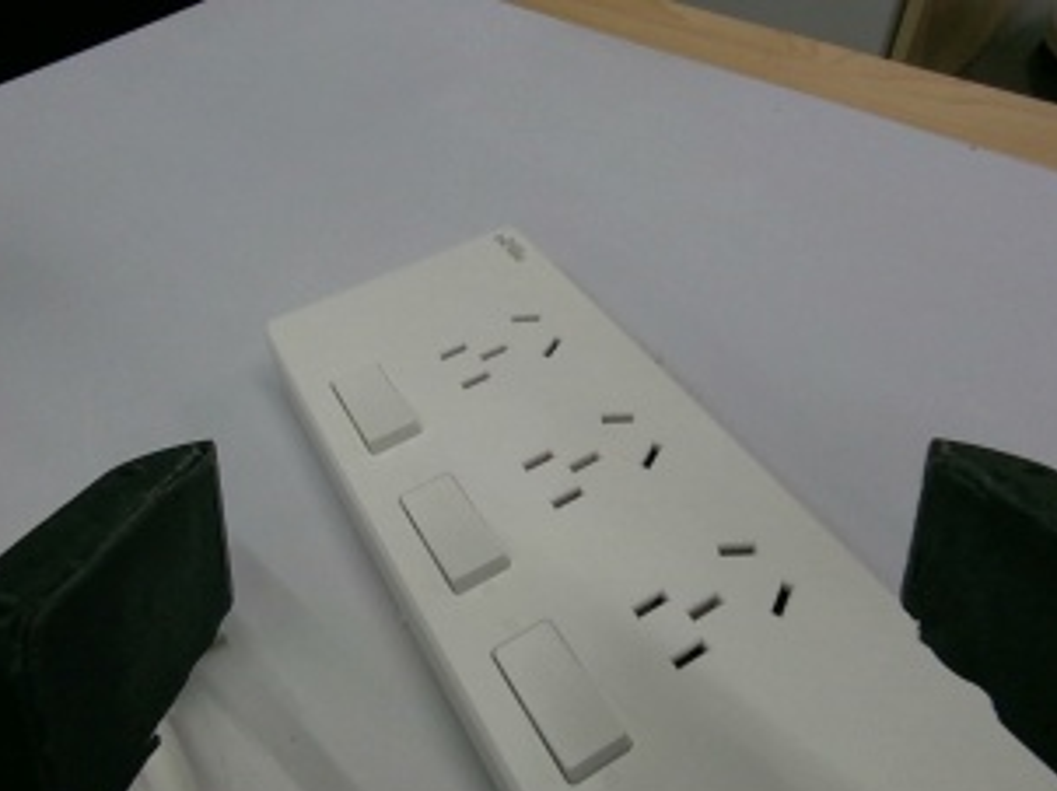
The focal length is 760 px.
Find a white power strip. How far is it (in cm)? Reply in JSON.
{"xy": [698, 687], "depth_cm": 14.3}
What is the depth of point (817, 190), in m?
0.28
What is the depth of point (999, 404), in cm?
21.4
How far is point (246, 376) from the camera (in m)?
0.24
